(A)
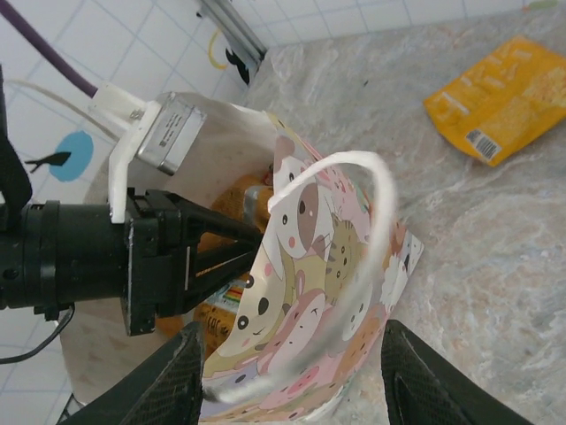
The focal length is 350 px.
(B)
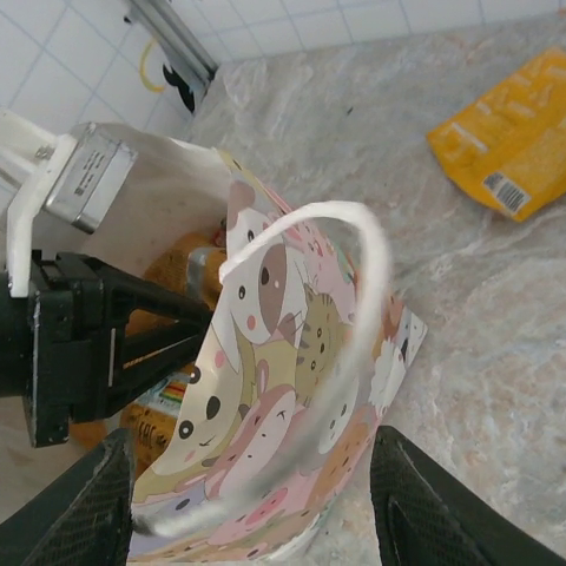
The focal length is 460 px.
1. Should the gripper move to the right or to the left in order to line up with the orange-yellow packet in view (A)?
right
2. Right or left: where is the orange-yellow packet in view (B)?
right
